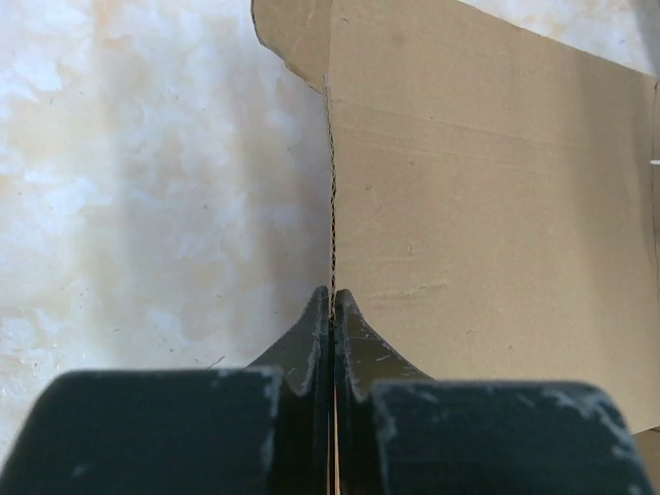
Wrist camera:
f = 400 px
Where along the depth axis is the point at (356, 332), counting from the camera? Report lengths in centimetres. 10.2cm
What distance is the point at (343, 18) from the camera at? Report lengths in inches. 8.3in
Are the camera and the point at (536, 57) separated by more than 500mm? No
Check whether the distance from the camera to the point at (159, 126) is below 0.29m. Yes
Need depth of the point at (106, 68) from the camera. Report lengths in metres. 0.215m
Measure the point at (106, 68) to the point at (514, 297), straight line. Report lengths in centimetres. 26.3cm
